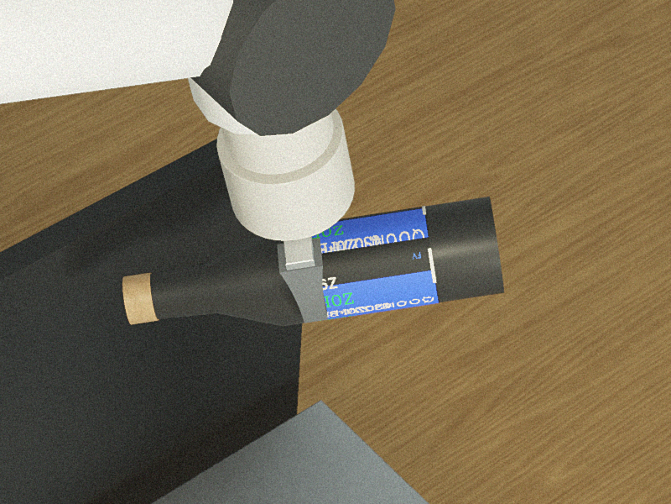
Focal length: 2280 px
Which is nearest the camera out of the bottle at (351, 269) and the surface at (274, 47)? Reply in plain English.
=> Looks like the surface at (274, 47).
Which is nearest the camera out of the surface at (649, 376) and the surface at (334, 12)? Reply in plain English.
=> Looks like the surface at (334, 12).
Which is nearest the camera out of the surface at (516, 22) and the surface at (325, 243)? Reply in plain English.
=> Looks like the surface at (325, 243).
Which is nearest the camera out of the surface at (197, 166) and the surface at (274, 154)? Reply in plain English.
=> Looks like the surface at (274, 154).
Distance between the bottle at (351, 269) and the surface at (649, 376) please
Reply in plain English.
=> About 4.1 feet.
